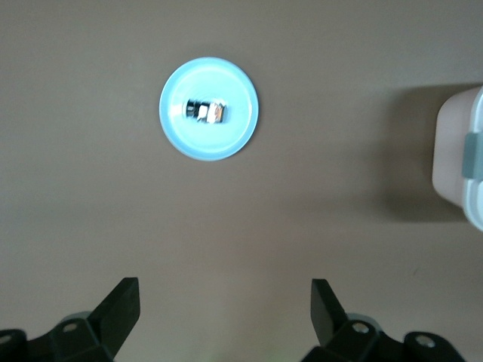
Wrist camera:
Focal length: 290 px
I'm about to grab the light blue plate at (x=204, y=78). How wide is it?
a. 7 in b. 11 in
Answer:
a
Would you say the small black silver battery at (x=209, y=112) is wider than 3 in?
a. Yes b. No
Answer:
b
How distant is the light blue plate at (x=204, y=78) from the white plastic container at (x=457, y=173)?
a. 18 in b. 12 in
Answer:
a
